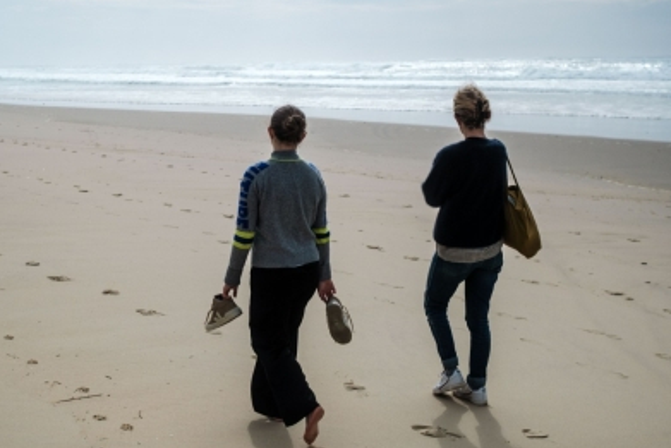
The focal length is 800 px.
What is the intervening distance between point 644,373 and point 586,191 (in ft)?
22.7

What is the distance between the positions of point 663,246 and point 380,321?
394 cm

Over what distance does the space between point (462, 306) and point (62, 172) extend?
6.65 m

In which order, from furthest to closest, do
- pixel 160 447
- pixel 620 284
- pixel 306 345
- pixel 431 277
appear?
1. pixel 620 284
2. pixel 306 345
3. pixel 431 277
4. pixel 160 447

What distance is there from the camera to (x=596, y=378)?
4.59 metres

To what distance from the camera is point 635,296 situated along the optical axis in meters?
6.30

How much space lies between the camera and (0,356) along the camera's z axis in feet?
13.7

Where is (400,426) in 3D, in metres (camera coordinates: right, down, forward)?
(0.31, 0.97, 3.84)

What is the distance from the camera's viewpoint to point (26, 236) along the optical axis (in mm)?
6835

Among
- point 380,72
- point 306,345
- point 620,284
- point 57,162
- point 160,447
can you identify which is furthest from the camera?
point 380,72

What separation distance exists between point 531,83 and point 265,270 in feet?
121

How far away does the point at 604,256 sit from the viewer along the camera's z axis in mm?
7542

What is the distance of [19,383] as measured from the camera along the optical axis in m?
3.86

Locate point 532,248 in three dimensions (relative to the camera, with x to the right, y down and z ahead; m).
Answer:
(0.94, 0.12, 3.91)

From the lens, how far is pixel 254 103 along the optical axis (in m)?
28.9

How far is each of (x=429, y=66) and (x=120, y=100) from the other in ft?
103

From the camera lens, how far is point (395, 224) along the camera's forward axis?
8.53 metres

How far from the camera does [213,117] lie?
21.8 metres

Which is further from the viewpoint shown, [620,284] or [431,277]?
[620,284]

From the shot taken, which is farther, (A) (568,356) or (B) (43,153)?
(B) (43,153)

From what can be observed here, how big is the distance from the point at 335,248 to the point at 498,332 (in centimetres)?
226

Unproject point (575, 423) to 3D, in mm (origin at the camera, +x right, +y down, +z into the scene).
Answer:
(1165, 971, 3996)
